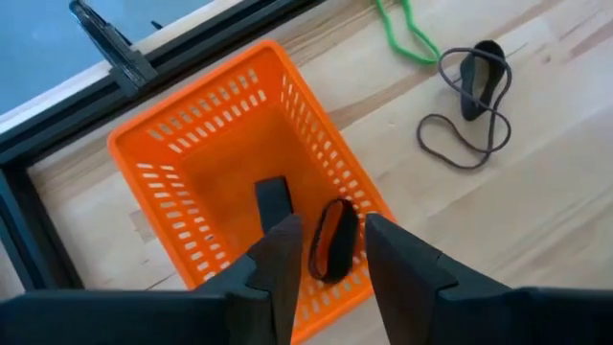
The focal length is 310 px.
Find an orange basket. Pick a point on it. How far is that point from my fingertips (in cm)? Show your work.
Where the fingertips would meet: at (337, 229), depth ≈ 11.0 cm
Orange basket: at (192, 172), depth ≈ 22.3 cm
Forward = object depth - fingertip depth = 22.3 - 11.0 = 11.3 cm
Right of the fingertips ≈ -9.3 cm
Down from the fingertips ≈ -2.1 cm
Distance = √(forward² + right² + down²) = √(11.3² + (-9.3)² + (-2.1)²) = 14.8 cm
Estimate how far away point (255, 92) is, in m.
0.209
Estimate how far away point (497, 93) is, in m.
0.234
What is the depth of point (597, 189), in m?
0.226
